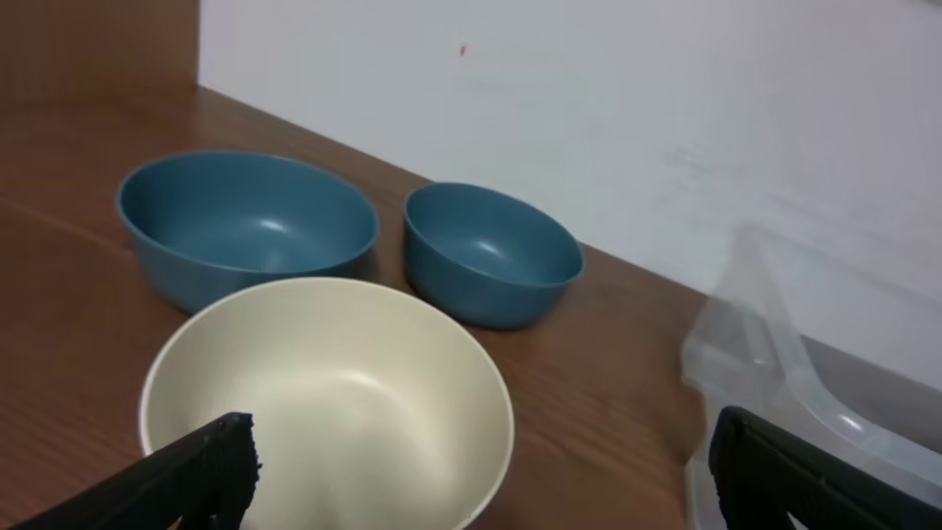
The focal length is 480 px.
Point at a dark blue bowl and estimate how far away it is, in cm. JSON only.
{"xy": [243, 220], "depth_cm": 40.9}
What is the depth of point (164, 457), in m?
0.073
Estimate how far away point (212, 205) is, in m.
0.392
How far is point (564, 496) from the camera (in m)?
0.294
